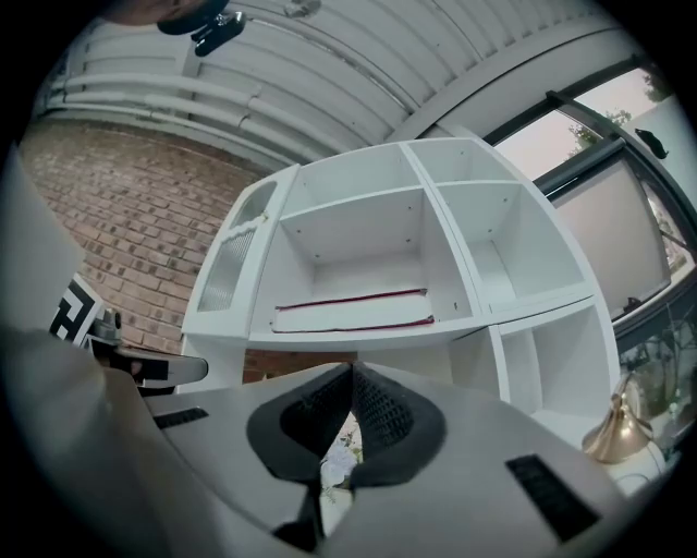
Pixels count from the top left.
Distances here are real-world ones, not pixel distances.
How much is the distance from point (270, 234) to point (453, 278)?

About 43.0 centimetres

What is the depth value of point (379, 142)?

About 131.7 centimetres

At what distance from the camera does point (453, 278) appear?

About 27.2 centimetres

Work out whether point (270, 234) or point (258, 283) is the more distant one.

Point (270, 234)

